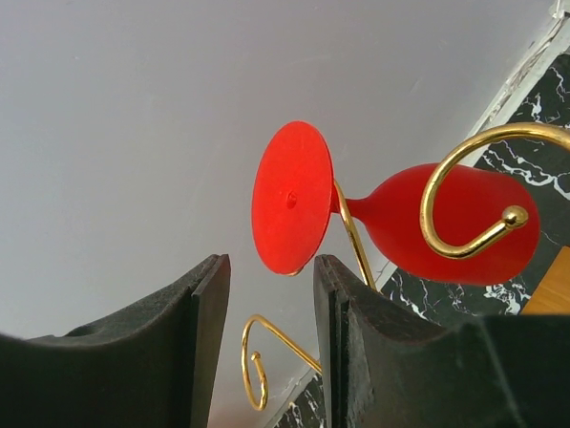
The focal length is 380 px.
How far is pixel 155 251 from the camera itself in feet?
1.440

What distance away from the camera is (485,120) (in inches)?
18.12

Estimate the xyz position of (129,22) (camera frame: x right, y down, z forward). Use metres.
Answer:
(-0.119, -0.146, 0.288)

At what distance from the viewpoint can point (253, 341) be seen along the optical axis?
2.045 feet

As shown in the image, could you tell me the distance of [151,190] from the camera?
38.7cm

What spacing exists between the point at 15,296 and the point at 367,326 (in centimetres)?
46.5

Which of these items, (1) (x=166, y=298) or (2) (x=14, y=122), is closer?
(1) (x=166, y=298)

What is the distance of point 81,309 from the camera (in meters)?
0.456

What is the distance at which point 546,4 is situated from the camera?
0.400 metres

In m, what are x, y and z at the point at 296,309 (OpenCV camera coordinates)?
(0.018, 0.152, 0.600)

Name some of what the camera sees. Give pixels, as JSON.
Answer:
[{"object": "red wine glass", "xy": [393, 226]}]

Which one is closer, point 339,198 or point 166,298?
point 166,298

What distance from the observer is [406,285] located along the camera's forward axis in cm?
54.0

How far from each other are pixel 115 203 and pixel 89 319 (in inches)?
7.32

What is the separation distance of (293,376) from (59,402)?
0.763m

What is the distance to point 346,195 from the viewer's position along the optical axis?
1.580 feet

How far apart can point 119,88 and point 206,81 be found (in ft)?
0.239
